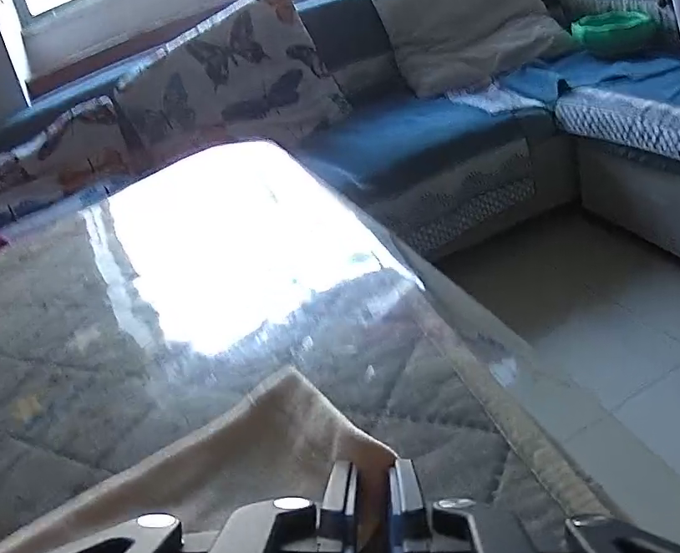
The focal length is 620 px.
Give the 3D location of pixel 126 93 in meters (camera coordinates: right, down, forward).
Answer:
(-0.638, -0.551, 1.727)

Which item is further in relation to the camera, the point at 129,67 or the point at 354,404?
the point at 129,67

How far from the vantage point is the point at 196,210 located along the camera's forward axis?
1.529 ft

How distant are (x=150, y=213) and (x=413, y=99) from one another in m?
1.498

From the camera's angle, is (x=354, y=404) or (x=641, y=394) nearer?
(x=354, y=404)

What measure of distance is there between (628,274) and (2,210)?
170.0cm

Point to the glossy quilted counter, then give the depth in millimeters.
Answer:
(220, 249), 385 millimeters

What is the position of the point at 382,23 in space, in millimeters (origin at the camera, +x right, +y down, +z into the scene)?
(133, -850, 1960)

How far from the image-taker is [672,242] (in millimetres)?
1320

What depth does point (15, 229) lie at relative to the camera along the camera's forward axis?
152.9 centimetres

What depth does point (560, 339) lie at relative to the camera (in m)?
1.249

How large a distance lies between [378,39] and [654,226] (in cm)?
110.1

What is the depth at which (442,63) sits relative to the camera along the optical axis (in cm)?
188.7

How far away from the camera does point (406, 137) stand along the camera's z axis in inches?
61.25

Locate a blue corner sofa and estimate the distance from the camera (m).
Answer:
(662, 115), 1.232 m

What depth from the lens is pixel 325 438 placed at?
0.570 ft

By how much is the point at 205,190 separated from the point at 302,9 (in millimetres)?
1609

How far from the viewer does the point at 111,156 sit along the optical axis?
1728 millimetres
